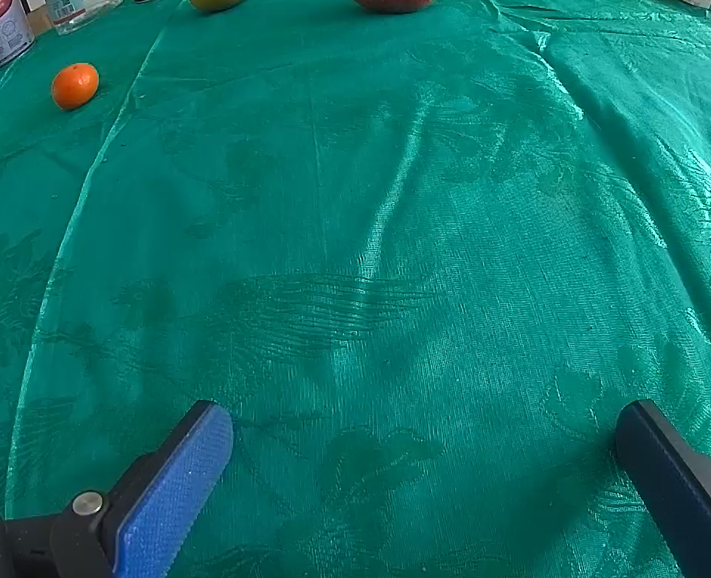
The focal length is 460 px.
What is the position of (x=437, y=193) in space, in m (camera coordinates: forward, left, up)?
(0.156, -0.029, 0.034)

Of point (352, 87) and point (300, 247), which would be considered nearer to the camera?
point (300, 247)

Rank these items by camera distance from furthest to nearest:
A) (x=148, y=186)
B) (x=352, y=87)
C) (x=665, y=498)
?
(x=352, y=87) > (x=148, y=186) > (x=665, y=498)

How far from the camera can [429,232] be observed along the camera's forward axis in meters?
0.147

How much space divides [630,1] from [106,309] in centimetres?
40.4

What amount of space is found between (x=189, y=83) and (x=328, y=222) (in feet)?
0.490

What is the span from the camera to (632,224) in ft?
0.451

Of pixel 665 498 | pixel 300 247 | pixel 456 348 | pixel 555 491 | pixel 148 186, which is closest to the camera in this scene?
pixel 665 498

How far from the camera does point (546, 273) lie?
0.132 m

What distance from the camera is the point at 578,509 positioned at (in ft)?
0.303

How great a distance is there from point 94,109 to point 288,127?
15.3 cm

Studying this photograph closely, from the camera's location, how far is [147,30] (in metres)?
0.308

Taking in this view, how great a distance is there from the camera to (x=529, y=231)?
0.142 metres

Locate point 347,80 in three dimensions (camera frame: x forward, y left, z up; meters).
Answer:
(0.207, 0.006, 0.102)

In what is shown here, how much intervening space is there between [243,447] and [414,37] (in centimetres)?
22.6

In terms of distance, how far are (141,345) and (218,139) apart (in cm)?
10.2

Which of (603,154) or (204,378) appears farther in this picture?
(603,154)

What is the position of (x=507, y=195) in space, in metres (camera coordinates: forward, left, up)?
(0.152, -0.053, 0.033)

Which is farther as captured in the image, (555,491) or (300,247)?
(300,247)

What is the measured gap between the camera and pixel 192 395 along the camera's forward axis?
4.91 inches

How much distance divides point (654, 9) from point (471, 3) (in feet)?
0.529

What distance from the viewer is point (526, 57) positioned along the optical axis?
8.15 inches

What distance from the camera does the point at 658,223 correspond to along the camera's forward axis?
0.136 meters
